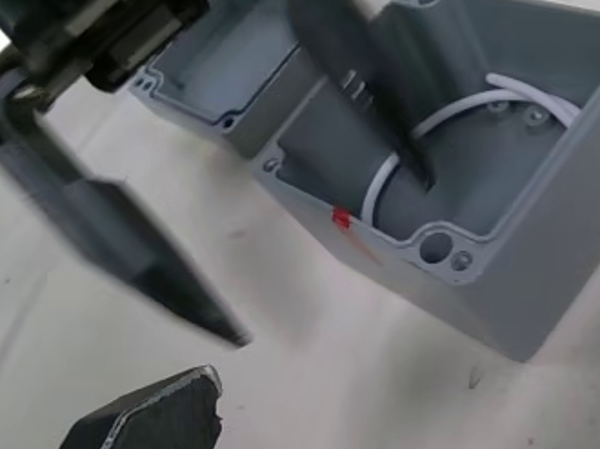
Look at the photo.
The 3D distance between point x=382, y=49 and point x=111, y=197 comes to 0.073 m.
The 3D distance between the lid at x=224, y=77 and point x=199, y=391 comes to 0.203 m.
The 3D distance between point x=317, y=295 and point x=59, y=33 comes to 0.094 m.
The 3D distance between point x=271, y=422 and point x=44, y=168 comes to 0.084 m.
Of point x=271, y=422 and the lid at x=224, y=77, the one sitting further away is the lid at x=224, y=77.
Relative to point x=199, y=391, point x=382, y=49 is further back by 0.077 m.
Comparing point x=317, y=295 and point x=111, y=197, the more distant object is point x=317, y=295.
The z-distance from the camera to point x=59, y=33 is 0.153 m.
